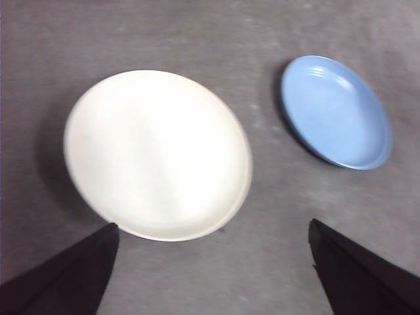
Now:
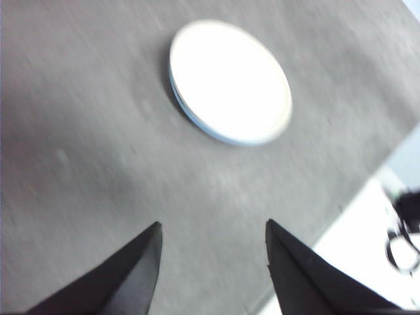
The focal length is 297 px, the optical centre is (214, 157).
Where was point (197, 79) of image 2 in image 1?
[303, 99]
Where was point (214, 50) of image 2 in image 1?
[321, 79]
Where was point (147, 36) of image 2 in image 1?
[264, 52]
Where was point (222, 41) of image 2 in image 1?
[330, 73]
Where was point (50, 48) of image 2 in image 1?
[186, 40]
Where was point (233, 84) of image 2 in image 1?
[334, 113]
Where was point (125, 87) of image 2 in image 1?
[239, 88]
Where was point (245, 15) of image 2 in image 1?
[350, 58]
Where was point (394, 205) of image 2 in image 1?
out of view
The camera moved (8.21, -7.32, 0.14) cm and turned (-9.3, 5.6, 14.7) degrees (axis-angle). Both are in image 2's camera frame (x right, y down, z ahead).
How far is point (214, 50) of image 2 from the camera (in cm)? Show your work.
Same point in image 1: (321, 79)
Lens distortion: small
Without the rotation = (321, 79) rotated by (9.3, -5.6, -14.7) degrees = (265, 6)
Parallax in x = 265 - 214 = 51 px
Pixels from centre = 265 - 214 = 51 px
Depth = (focal length * move right - pixels from centre * move ahead) / parallax = (297 * 8.21 - 51 * 0.14) / 51 = (2438.37 - 7.14) / 51 = 2431.23 / 51 = 47.7 cm
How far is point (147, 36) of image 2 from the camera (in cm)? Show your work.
Same point in image 1: (264, 52)
Lens distortion: small
Without the rotation = (264, 52) rotated by (9.3, -5.6, -14.7) degrees = (201, -11)
Parallax in x = 201 - 147 = 54 px
Pixels from centre = 201 - 214 = -13 px
Depth = (focal length * move right - pixels from centre * move ahead) / parallax = (297 * 8.21 - (-13) * 0.14) / 54 = (2438.37 - (-1.82)) / 54 = 2440.19 / 54 = 45.2 cm
